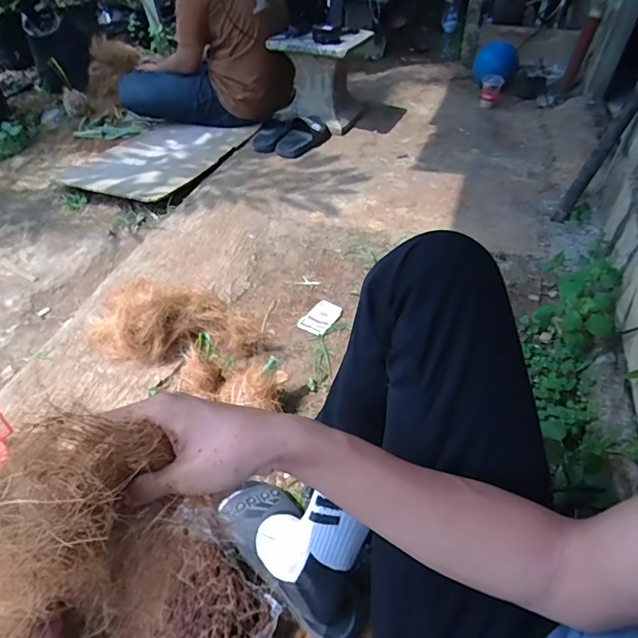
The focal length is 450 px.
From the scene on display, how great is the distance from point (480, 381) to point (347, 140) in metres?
1.51

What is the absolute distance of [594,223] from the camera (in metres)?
1.22

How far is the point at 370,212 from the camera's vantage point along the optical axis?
52.79 inches

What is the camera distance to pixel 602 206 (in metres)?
1.24

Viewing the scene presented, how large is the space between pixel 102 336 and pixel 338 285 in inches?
21.89

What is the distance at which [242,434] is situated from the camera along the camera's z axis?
0.33 metres

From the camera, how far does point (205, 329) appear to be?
94.4 centimetres

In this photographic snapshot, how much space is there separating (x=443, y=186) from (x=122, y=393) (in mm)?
1119

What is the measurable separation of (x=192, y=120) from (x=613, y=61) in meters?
1.60

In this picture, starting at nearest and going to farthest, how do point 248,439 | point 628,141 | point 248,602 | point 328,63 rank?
point 248,439, point 248,602, point 628,141, point 328,63

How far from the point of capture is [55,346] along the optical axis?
99.1 centimetres

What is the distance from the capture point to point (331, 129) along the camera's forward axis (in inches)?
71.42

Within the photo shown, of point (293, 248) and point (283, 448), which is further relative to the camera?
point (293, 248)

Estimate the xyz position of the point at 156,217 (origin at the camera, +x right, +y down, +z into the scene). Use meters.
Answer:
(-0.518, -0.322, 1.432)

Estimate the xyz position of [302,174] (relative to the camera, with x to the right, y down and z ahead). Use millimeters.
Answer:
(-56, -501, 1562)

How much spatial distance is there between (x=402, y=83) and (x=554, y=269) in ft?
5.39

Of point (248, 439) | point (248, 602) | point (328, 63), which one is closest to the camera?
point (248, 439)

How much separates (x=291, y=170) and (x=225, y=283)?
0.64 meters

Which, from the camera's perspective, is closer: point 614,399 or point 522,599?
point 522,599

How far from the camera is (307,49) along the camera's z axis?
5.834 feet

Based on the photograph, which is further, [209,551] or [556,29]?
[556,29]

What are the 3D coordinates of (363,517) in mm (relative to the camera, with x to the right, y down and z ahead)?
(36, 158, 359)

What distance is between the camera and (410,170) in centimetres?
153.5
